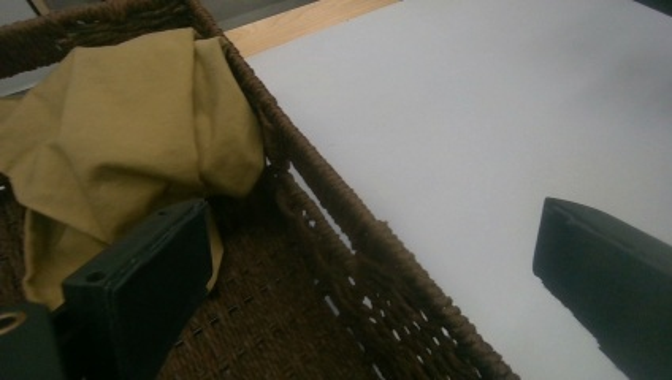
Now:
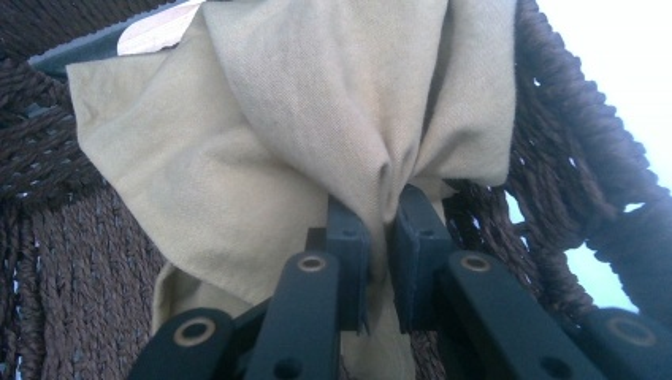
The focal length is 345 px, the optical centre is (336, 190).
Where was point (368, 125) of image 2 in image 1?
[163, 109]
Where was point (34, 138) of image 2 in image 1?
out of view
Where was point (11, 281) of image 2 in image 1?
out of view
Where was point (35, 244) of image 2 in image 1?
out of view
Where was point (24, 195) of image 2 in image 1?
out of view
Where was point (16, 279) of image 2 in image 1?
out of view
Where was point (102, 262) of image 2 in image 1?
out of view
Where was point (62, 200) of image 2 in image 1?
out of view
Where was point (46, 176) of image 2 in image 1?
out of view
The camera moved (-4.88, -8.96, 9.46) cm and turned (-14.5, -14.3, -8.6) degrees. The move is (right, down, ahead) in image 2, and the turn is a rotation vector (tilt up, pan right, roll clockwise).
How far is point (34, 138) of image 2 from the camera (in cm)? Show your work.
In image 1: out of view, so can't triangulate
Depth ~ 17.5 cm
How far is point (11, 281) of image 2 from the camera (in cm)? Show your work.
In image 1: out of view, so can't triangulate
Depth ~ 19.4 cm
